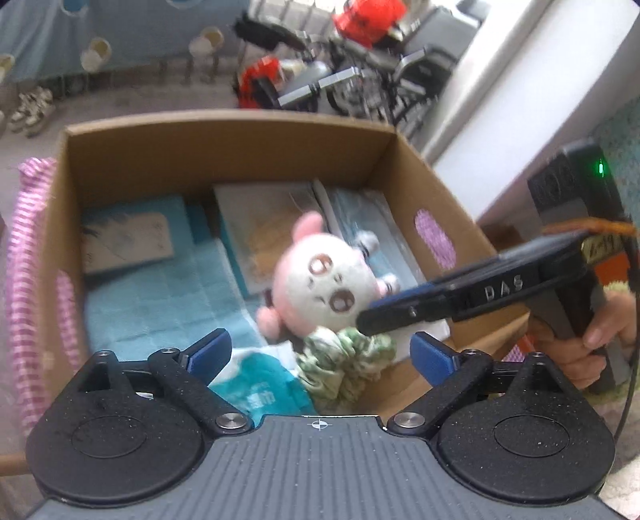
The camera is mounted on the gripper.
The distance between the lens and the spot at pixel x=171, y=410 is 6.0 centimeters.
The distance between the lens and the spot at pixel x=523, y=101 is 69.2 centimeters.
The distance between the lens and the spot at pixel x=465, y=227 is 30.0 centimeters.
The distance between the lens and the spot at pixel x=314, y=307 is 21.2 centimeters.
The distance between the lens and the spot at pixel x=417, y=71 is 96.0 centimeters.
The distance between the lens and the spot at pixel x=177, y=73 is 121.5 centimeters.
